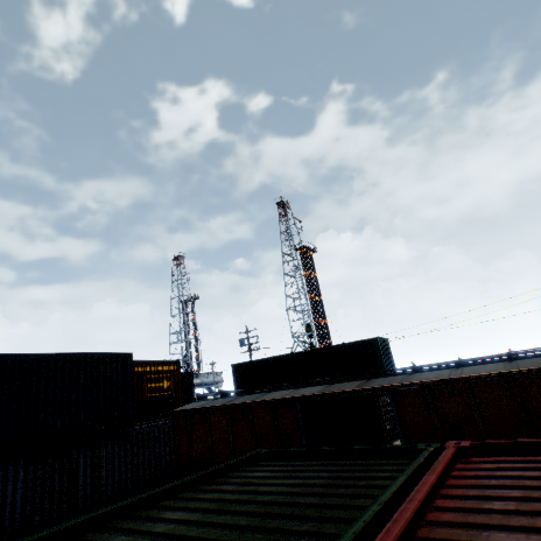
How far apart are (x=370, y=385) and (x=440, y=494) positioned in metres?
7.44

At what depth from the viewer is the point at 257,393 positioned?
13.3 meters

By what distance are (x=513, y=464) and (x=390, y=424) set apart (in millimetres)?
20988

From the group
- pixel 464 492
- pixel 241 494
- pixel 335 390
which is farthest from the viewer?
pixel 335 390

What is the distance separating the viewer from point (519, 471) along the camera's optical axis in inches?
145

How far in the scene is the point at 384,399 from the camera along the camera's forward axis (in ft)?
78.1

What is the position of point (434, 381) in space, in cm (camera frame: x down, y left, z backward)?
(270, -379, -957)

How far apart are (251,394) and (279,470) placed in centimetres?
863

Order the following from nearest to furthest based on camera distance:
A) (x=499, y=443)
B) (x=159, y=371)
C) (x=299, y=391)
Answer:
(x=499, y=443), (x=299, y=391), (x=159, y=371)

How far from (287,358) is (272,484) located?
83.1 feet

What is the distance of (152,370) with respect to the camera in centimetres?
2002

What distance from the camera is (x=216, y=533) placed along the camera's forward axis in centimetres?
293

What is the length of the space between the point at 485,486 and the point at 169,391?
19.5 meters

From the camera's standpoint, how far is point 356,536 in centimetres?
235

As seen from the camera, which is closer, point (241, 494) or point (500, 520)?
point (500, 520)

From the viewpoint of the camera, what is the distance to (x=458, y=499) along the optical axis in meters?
3.19

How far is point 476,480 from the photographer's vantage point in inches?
140

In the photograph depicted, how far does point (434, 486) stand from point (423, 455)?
0.98m

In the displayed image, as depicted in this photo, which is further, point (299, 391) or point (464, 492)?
point (299, 391)

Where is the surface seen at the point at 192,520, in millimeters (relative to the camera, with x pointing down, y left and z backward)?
(2173, 696, -3304)

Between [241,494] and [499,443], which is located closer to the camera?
[241,494]

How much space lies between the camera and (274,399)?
11.5 metres

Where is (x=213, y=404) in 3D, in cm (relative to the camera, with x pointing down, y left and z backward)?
(466, 204, -1294)
